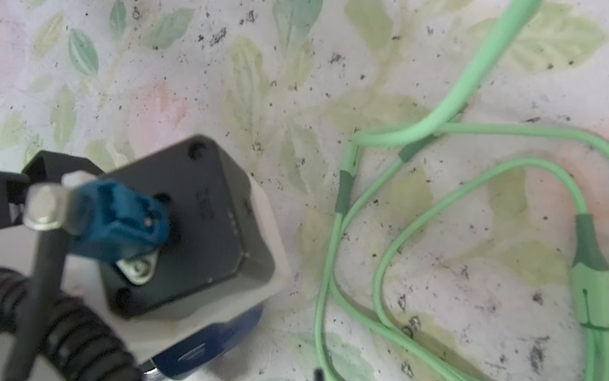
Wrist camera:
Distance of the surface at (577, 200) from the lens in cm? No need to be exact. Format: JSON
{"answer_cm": 16}
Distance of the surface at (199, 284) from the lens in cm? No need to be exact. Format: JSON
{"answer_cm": 9}
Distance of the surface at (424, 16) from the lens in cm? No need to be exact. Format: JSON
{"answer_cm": 19}
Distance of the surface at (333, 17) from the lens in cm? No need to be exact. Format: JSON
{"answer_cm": 21}
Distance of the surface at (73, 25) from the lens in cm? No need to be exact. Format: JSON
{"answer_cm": 27}
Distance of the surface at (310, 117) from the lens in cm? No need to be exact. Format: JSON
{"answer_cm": 21}
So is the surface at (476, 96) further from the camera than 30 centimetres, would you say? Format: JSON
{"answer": false}
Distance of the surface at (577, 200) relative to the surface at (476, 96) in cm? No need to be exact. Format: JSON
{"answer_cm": 6}
